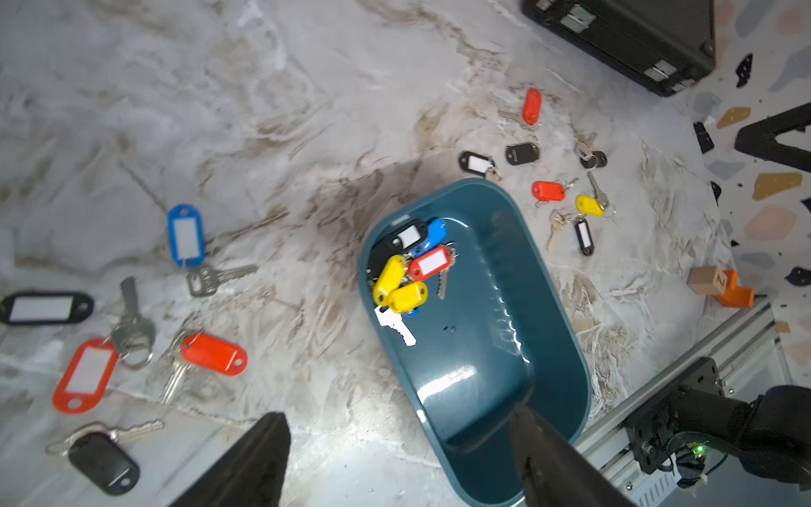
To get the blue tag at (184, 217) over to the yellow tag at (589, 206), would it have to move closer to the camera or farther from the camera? Farther.
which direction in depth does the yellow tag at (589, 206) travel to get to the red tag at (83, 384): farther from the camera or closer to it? Closer.
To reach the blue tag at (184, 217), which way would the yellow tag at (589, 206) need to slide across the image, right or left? Left.
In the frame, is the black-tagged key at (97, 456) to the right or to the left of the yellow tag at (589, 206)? Left.
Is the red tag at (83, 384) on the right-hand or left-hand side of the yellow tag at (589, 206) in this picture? Left.
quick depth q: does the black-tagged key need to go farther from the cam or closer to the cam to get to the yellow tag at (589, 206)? Farther.
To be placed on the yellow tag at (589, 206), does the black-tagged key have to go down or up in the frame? Up.
